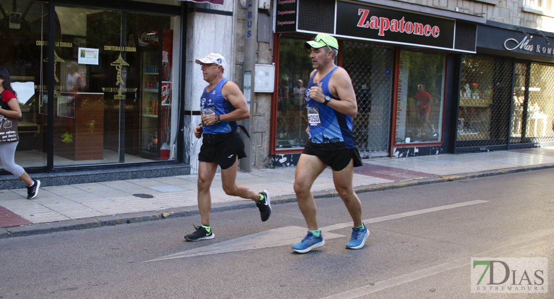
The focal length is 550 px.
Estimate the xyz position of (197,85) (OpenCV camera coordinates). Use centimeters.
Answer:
(-146, -116, 1013)

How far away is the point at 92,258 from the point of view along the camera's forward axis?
514cm

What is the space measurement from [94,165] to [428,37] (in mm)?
8490

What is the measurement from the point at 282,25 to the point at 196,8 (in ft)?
6.14

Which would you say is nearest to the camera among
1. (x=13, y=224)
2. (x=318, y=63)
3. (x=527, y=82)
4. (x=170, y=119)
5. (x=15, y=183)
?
(x=318, y=63)

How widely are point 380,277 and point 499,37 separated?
12614mm

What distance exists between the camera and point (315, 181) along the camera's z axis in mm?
9953

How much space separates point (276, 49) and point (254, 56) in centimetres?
97

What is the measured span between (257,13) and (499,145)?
9607 millimetres

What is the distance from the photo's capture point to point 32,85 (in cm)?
891

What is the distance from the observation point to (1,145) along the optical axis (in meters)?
7.25

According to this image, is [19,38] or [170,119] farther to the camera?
[170,119]

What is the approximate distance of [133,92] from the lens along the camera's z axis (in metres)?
10.1

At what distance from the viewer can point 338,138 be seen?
520cm

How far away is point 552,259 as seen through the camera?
5.16m

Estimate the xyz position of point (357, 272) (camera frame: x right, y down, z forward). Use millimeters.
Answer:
(695, 1062, 4777)

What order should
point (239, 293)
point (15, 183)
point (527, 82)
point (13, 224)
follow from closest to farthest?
point (239, 293), point (13, 224), point (15, 183), point (527, 82)

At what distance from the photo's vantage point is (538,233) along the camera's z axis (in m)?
6.25

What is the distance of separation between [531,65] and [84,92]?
14.1 m

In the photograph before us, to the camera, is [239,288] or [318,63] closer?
[239,288]

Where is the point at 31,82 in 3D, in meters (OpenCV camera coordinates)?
(-3.95, -1.08, 8.91)

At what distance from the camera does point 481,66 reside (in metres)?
16.0

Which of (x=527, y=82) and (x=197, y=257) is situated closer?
(x=197, y=257)
